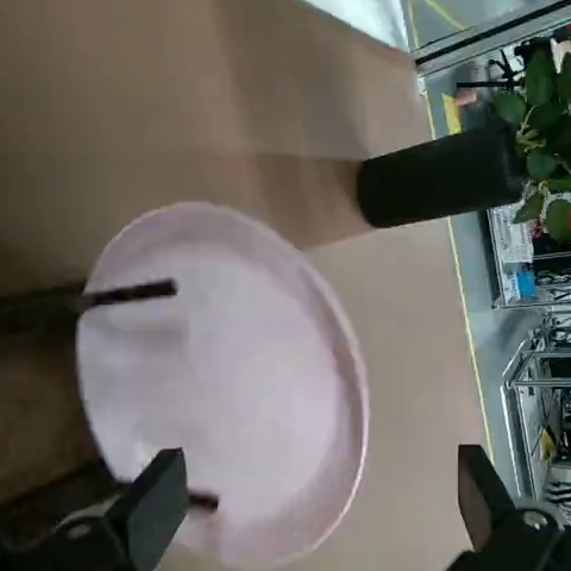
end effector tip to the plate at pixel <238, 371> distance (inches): 4.0
